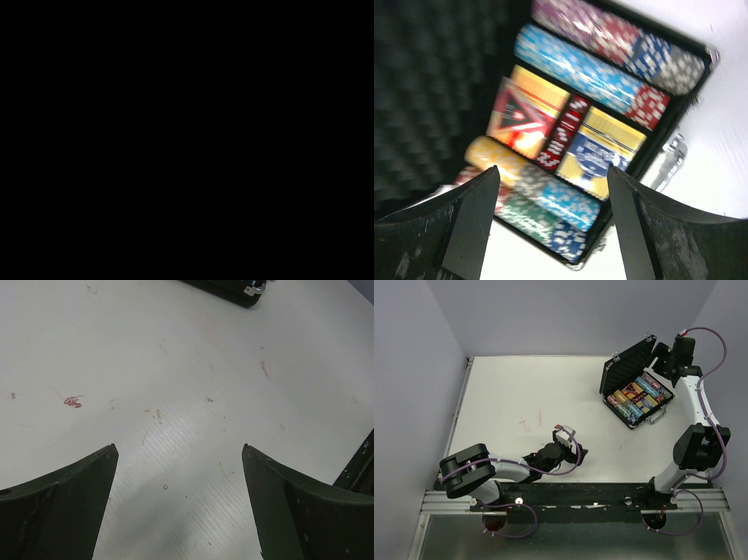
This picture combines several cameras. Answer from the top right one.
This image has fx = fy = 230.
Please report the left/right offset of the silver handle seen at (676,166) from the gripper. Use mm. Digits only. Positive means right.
141

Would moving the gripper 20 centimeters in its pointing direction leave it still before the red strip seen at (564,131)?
no

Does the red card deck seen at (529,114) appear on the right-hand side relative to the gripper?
no

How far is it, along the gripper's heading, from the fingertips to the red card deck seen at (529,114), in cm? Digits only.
11.6

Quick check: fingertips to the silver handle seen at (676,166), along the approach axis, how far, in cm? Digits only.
6.9

